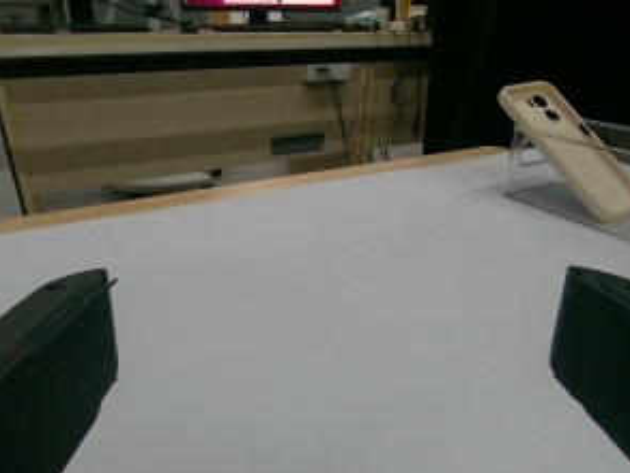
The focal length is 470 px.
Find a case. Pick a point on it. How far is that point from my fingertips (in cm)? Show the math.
Where the fingertips would meet: pixel (322, 289), depth ≈ 11.4 cm
Case: pixel (573, 151), depth ≈ 44.9 cm
Ahead = object depth - fingertip depth = 44.9 - 11.4 = 33.5 cm
Right of the fingertips ≈ 27.2 cm
Down from the fingertips ≈ -11.1 cm
Distance = √(ahead² + right² + down²) = √(33.5² + 27.2² + (-11.1)²) = 44.6 cm
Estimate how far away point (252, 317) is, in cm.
29.6
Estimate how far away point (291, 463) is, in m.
0.198
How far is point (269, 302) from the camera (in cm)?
31.2
